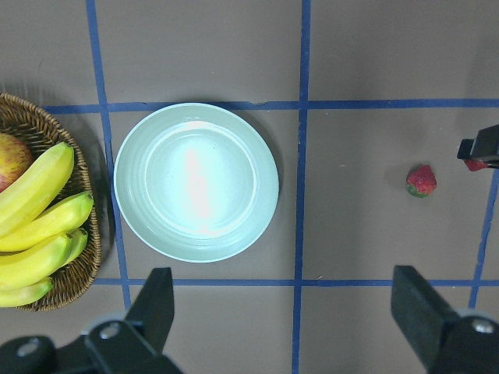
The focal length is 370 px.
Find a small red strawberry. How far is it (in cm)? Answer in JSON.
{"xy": [422, 182], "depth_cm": 42.3}
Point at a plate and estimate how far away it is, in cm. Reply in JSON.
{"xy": [196, 179], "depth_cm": 45.0}
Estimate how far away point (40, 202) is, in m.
0.391
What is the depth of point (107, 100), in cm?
43.3
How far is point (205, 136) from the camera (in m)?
0.433
